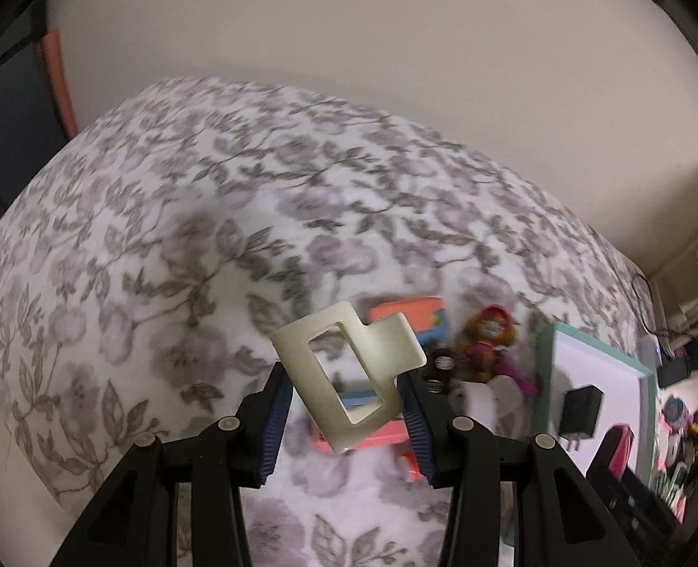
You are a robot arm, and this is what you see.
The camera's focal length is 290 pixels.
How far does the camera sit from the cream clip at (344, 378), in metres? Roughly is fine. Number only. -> 0.21
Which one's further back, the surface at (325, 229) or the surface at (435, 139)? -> surface at (435, 139)
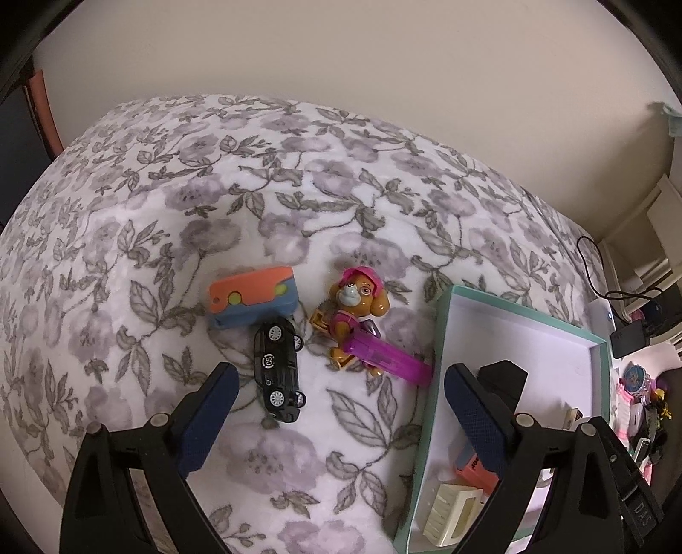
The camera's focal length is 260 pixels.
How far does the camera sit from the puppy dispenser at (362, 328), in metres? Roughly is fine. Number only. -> 0.19
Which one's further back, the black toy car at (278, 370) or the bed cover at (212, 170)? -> bed cover
